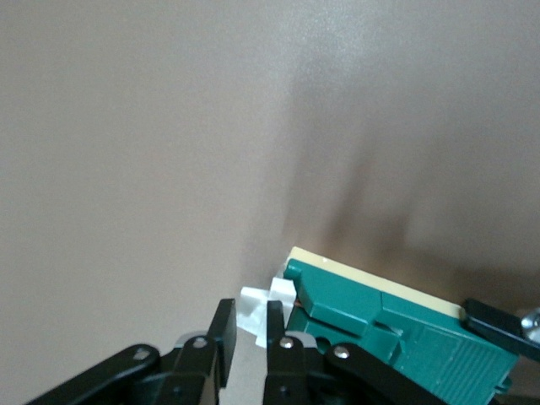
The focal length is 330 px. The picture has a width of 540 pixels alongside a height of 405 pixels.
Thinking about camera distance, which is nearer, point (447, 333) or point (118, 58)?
point (447, 333)

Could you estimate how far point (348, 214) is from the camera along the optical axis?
7.13 inches

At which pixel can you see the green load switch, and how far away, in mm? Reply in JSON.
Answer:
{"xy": [405, 324], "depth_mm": 158}

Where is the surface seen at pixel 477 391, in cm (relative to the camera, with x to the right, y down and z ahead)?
(10.3, 9.4, 16.2)

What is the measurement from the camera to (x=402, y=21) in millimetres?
149

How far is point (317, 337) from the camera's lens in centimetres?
15.6

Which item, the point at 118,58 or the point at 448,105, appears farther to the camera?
the point at 118,58

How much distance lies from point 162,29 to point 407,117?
13.9 cm

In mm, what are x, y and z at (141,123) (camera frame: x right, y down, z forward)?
(-80, -49, 198)

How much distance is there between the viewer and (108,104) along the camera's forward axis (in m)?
0.20

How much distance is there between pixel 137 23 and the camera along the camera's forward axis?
0.595ft

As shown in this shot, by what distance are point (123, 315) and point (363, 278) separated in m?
0.18

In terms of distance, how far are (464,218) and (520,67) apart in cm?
7.2

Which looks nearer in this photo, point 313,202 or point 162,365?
point 162,365

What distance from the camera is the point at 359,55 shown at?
15.7 centimetres

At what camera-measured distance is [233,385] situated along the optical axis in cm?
24.0

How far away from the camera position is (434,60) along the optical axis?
0.15 m

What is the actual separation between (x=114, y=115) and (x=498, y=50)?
8.14 inches
